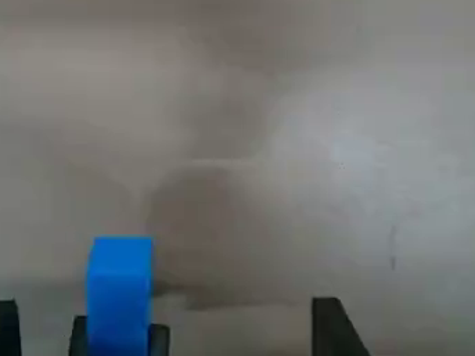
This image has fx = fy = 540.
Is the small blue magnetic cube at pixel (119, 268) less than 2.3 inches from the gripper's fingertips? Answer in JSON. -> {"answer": true}
